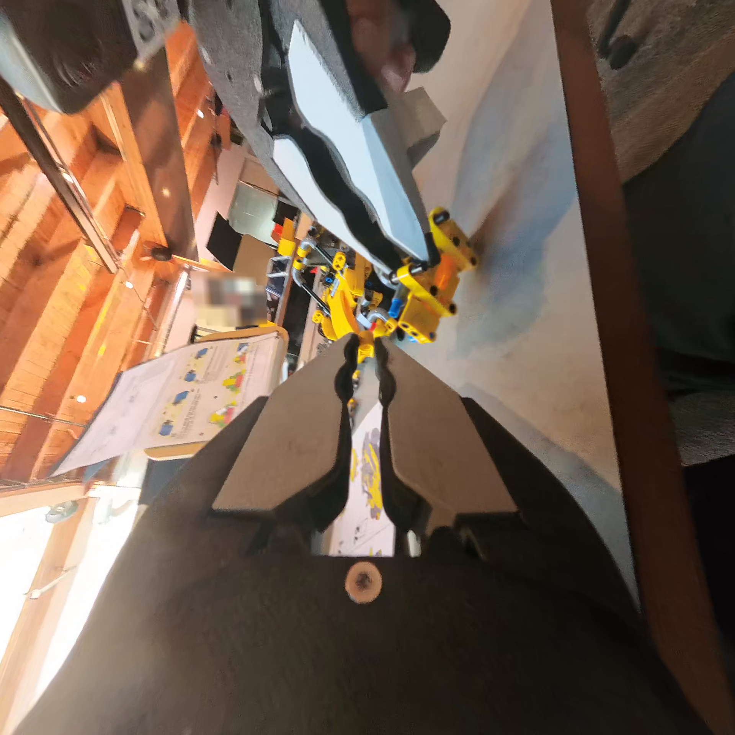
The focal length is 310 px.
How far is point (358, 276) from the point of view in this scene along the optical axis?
25.1 centimetres

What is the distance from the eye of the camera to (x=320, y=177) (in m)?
0.160

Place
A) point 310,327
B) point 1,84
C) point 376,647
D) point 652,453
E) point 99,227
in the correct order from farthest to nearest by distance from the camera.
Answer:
point 99,227 → point 1,84 → point 310,327 → point 652,453 → point 376,647

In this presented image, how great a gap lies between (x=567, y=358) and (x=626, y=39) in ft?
4.374

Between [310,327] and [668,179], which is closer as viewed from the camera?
[668,179]

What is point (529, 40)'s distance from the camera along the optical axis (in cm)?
18.1

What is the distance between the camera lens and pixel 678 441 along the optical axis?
616 mm

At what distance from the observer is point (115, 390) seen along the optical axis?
29.42 inches

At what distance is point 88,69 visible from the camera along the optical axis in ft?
0.386

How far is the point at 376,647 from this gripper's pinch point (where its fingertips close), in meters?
0.122

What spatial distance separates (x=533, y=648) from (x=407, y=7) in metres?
0.246

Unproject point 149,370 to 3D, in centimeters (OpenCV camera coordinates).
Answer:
(-52.0, 0.7, 73.6)

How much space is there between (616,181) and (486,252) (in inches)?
2.33

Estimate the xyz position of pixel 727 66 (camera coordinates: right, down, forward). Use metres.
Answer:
(0.773, -0.645, 0.661)

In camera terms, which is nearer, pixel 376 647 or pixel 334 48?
pixel 376 647

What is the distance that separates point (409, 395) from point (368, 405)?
19.6cm

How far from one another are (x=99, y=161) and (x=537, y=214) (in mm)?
6375

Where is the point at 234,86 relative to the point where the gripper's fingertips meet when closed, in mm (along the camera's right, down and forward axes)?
(-66, -124, 1)

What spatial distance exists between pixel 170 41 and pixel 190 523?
711.0 cm

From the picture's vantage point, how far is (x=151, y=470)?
4.837 ft

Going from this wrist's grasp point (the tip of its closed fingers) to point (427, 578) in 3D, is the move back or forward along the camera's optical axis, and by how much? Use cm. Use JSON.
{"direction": "back", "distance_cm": 10.2}

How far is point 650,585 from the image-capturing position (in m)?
0.080

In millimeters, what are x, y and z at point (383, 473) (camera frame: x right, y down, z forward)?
(4, 26, 77)

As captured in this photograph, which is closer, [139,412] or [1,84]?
[139,412]

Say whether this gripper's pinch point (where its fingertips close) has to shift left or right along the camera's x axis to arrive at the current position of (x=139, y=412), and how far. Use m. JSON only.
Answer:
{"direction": "left", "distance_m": 0.464}

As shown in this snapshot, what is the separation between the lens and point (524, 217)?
0.152 metres

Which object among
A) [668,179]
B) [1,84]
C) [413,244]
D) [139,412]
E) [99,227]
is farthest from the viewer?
[99,227]
